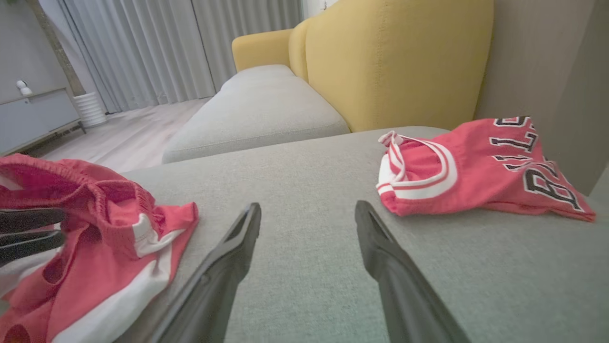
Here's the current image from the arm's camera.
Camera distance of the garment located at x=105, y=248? Roughly 20.9 centimetres.
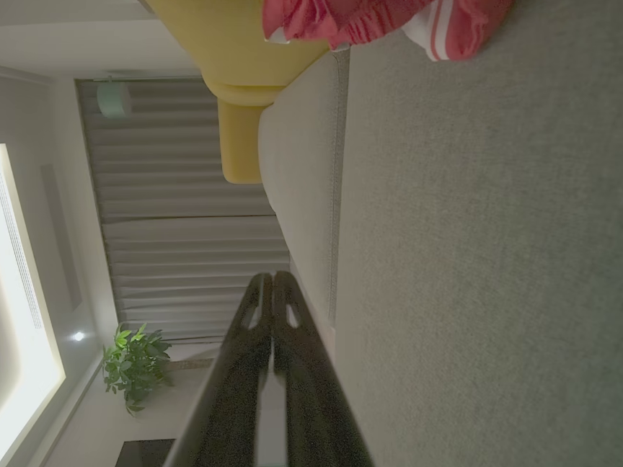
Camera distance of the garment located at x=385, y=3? Roughly 16.0 centimetres.
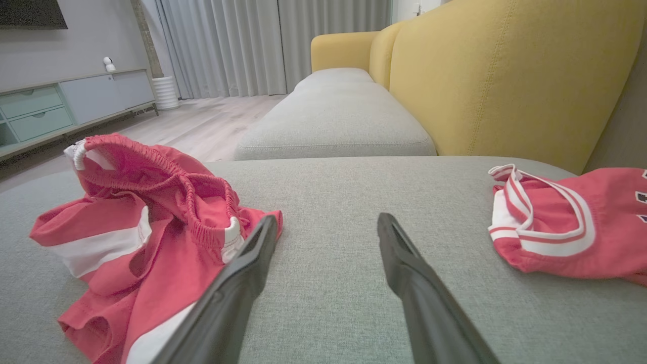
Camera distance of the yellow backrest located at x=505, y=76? Roughly 47.7 centimetres.
